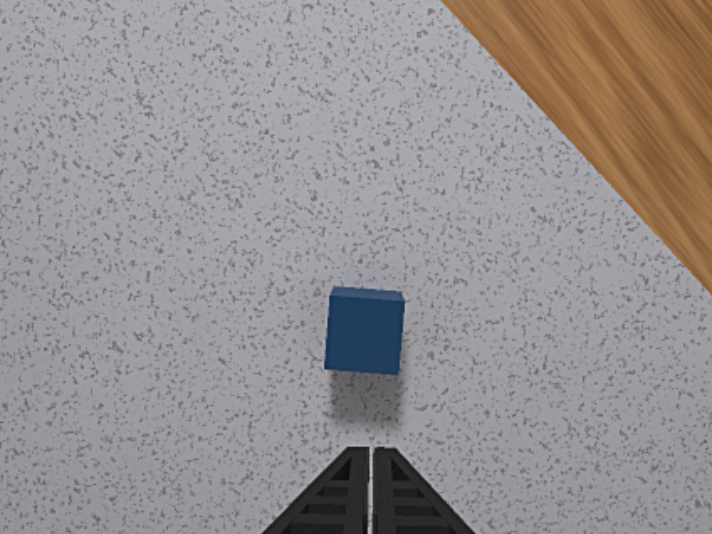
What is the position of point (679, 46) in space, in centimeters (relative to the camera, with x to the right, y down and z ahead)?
(13.0, -8.9, 23.4)

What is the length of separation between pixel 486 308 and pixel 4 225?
20.0cm

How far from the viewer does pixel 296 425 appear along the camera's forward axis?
0.816 ft

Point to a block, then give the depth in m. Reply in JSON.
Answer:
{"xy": [365, 329], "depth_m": 0.216}

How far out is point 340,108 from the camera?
237mm

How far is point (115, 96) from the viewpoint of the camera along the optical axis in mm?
238

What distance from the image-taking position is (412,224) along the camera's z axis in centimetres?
24.0

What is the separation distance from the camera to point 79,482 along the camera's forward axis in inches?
9.95

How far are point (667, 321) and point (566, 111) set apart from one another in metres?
0.10

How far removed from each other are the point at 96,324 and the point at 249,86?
11.6cm

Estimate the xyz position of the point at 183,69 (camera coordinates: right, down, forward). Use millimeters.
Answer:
(-68, -79, 236)

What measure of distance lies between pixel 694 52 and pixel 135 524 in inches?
11.94

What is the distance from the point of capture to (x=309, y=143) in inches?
9.37

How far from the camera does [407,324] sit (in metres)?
0.24

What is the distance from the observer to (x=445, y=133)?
237mm
